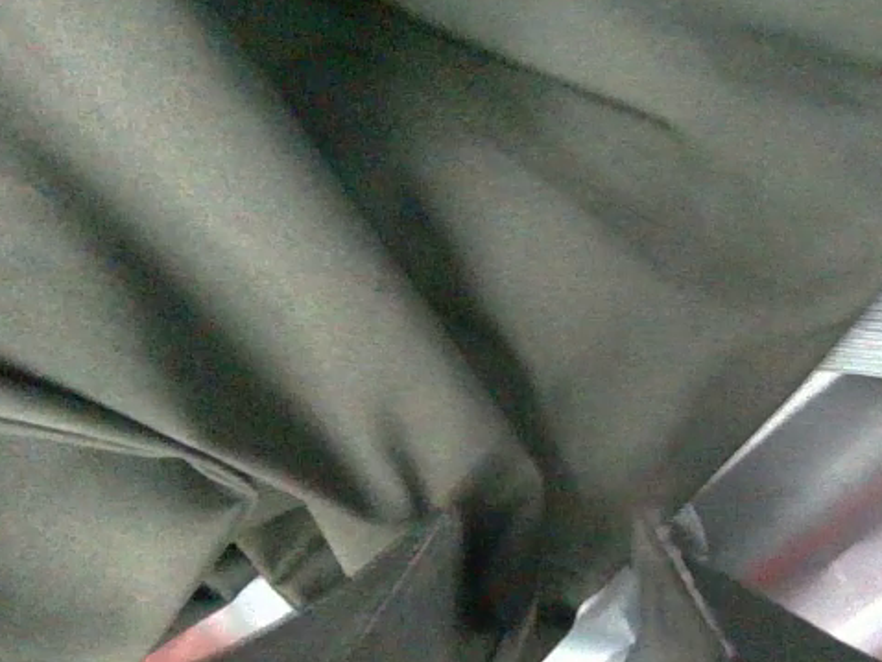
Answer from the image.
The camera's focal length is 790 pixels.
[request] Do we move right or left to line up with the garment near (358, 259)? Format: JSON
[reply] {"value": "left"}
